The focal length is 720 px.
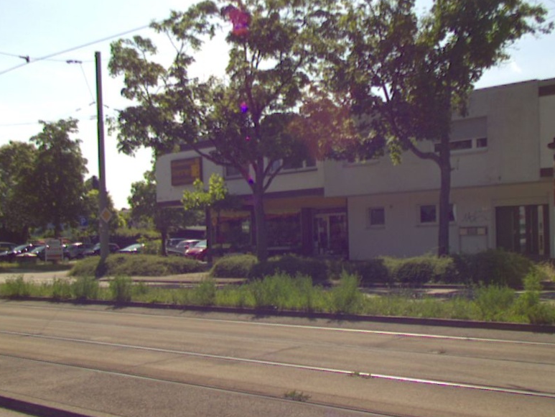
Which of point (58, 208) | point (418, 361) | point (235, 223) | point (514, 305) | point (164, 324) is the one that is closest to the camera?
point (418, 361)

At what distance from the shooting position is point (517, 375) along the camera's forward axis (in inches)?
295

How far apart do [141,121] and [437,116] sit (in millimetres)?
11291

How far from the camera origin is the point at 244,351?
954cm

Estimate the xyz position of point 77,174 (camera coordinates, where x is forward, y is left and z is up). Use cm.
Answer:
(4777, 1346, 222)

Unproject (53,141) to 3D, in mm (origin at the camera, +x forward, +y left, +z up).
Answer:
(47708, 15030, 4335)

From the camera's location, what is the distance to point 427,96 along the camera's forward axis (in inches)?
881

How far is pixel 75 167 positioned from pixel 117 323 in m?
35.7

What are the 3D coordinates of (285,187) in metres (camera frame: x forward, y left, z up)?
(35.68, -0.37, 0.99)

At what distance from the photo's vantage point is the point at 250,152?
2691cm

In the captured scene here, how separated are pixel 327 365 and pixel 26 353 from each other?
14.7 feet

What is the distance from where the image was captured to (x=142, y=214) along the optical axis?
220 ft

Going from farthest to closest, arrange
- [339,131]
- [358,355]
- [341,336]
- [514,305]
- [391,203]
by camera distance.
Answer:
[391,203] > [339,131] > [514,305] > [341,336] > [358,355]

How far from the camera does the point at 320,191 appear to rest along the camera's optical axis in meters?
34.5

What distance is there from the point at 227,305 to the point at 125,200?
56.9m

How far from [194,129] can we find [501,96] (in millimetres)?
12103

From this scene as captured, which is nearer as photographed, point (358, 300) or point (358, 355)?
point (358, 355)

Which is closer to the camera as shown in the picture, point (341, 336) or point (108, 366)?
point (108, 366)

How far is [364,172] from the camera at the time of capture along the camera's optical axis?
3270 centimetres

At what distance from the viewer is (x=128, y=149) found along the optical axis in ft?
88.7

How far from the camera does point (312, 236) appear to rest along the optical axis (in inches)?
1479

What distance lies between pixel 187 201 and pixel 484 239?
16.7 meters

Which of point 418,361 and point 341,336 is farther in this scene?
point 341,336
